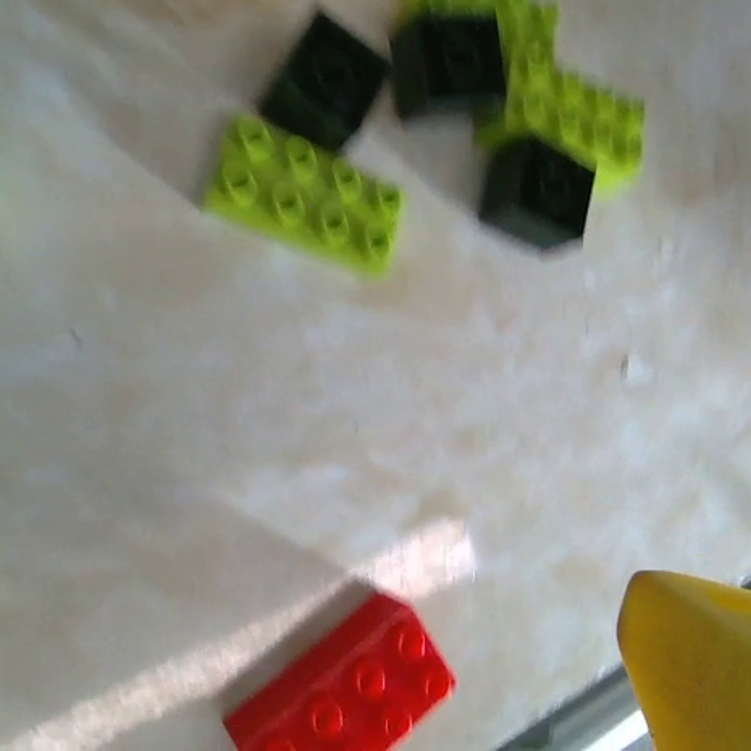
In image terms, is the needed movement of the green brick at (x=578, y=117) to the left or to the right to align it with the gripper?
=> left
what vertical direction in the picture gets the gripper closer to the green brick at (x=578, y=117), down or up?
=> up
